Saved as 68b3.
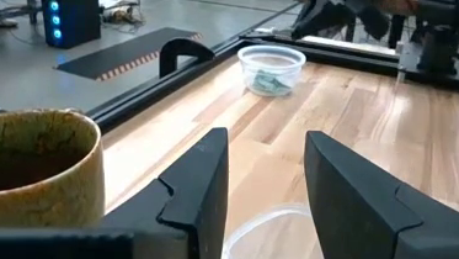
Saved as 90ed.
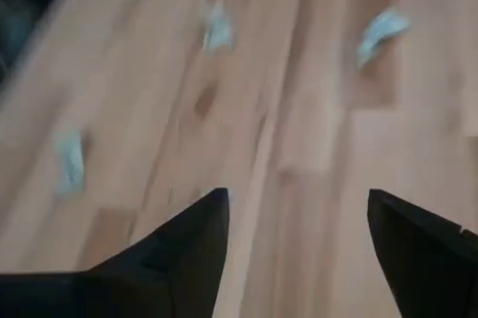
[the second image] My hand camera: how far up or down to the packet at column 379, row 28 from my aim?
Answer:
50 millimeters up.
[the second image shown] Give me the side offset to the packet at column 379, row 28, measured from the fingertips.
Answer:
79 millimeters right.
